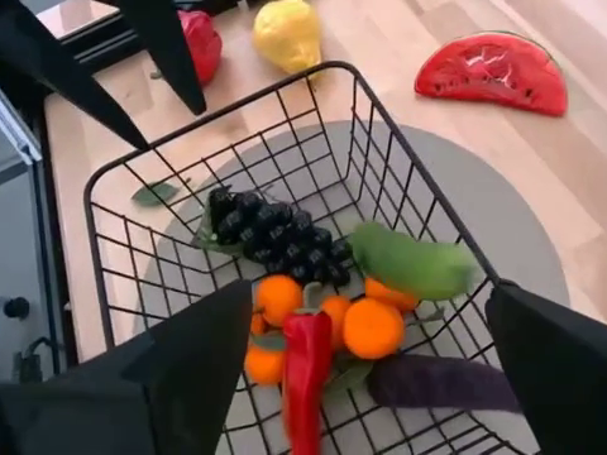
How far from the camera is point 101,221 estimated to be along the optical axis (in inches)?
18.57

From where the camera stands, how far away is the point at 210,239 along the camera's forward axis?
0.36m

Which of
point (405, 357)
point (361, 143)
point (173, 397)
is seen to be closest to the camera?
point (173, 397)

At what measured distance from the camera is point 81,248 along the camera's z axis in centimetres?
46.3

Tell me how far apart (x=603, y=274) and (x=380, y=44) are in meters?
0.34

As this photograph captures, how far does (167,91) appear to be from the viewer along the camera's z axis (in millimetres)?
535

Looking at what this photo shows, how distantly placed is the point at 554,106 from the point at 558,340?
1.277ft

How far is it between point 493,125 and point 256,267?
0.906 ft

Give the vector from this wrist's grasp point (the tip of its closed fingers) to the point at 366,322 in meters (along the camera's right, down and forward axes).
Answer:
(0.026, 0.051, 0.181)

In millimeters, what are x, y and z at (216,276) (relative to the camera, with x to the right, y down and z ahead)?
(-83, 47, 401)

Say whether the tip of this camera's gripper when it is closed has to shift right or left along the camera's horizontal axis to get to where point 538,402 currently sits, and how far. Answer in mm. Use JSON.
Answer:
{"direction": "right", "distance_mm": 28}

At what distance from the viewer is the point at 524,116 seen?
392 mm

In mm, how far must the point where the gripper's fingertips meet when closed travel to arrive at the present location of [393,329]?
188

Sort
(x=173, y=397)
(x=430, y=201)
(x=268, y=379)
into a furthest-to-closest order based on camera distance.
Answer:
(x=430, y=201) → (x=268, y=379) → (x=173, y=397)

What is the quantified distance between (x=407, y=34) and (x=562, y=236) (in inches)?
11.57

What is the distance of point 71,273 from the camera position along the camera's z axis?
452 millimetres

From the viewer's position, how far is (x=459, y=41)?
403 millimetres

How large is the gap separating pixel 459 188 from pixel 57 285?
0.42 m

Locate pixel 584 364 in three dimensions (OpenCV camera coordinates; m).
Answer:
(0.048, 0.024, 0.066)

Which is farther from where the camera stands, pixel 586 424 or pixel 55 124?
pixel 55 124

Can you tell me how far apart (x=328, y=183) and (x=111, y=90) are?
0.35m

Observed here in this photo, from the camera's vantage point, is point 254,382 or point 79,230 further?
point 79,230

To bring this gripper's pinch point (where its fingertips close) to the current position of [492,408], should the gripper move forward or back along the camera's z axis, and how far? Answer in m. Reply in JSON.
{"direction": "forward", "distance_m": 0.110}

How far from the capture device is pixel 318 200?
1.356 feet

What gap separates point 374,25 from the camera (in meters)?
0.49

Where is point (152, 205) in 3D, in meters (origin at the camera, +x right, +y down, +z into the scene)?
(-0.165, -0.024, 0.462)

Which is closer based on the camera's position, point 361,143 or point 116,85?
point 361,143
